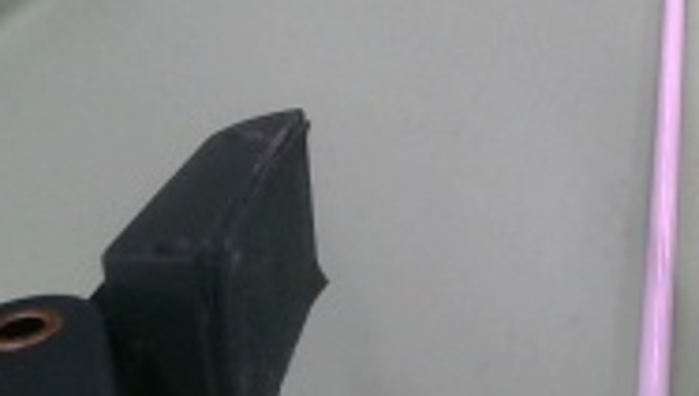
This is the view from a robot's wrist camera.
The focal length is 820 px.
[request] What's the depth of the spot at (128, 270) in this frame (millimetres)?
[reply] 77 mm
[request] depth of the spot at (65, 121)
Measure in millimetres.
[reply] 266 mm
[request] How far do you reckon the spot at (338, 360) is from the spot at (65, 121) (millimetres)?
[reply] 130 mm
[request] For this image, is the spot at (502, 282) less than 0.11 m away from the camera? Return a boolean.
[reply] False
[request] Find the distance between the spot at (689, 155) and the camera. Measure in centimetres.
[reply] 16.4 cm
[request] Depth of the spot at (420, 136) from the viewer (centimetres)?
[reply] 20.0 cm
